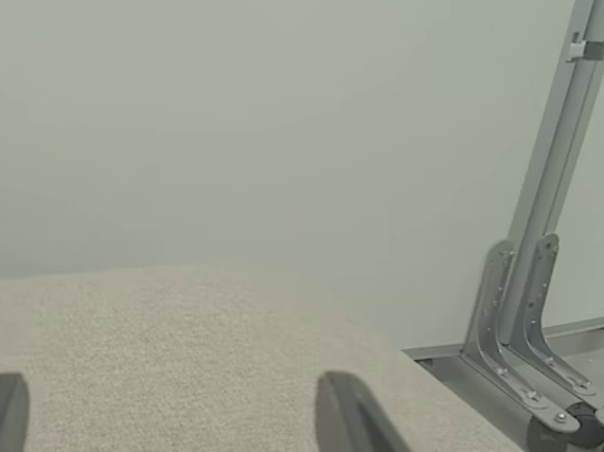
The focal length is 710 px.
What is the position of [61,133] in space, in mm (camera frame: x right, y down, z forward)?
(-253, -100, 739)

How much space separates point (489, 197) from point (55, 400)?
78.3 cm

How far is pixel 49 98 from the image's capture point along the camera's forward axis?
28.39 inches

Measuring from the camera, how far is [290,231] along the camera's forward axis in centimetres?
89.9

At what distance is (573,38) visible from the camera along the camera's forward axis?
96.0 centimetres

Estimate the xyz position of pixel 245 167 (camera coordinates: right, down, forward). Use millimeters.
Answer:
(-67, -67, 843)

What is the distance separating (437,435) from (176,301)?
0.592ft

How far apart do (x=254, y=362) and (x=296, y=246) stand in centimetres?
52.7

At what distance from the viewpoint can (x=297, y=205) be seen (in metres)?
0.888

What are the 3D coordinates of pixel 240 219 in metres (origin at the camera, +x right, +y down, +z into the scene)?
(-0.075, -0.008, 0.863)

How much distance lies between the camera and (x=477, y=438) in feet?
1.177

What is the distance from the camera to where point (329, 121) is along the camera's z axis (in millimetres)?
867

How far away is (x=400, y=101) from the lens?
896 millimetres

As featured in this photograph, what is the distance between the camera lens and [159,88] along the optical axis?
769mm

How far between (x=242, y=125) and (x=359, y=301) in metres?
0.300

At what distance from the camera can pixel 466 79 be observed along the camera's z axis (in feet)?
3.025
